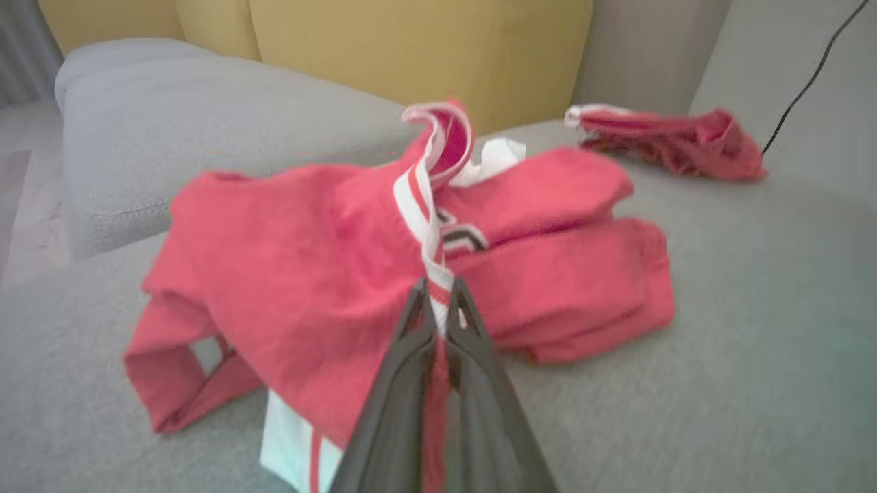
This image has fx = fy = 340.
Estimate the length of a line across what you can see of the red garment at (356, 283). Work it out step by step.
Actual span ~ 20.4 cm
Edges: (124, 359), (621, 198)
Span in pixels = sqrt((621 - 124)**2 + (359 - 198)**2) = 522 px
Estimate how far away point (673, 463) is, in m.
0.121
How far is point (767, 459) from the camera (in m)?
0.125
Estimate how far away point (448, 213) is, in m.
0.161
